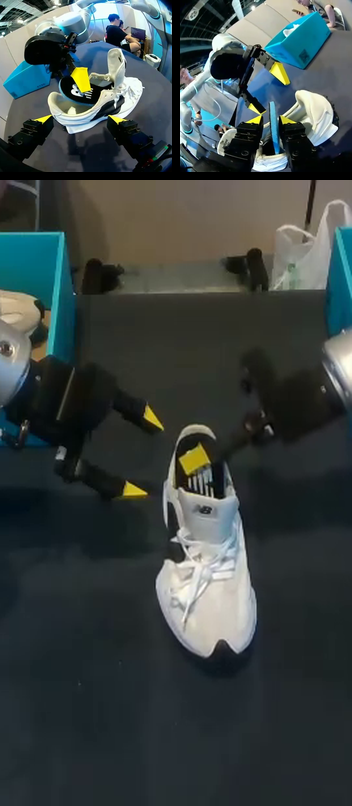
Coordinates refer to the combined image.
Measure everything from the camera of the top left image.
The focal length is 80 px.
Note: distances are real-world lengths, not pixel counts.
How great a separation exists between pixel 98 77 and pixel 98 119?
100 mm

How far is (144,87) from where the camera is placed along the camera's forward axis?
25.3 cm

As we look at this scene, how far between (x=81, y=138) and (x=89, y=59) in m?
0.474

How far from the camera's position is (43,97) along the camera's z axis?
0.311 meters

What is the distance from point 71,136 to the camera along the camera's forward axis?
178 mm

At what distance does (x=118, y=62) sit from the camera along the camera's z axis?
0.135 meters

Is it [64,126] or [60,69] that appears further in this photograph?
[64,126]

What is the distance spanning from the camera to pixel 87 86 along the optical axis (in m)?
0.124

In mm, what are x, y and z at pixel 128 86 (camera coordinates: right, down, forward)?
(100, 1, 160)

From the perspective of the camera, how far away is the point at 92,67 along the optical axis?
42.0 cm

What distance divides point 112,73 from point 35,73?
1.087ft

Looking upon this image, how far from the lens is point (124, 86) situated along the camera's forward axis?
0.506 ft

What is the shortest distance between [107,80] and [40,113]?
10.71 inches

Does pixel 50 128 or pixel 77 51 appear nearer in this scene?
pixel 50 128

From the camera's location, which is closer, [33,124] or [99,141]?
[33,124]

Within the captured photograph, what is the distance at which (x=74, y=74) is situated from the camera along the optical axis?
0.124m

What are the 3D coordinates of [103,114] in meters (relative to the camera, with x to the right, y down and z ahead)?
(0.039, 0.063, 0.157)
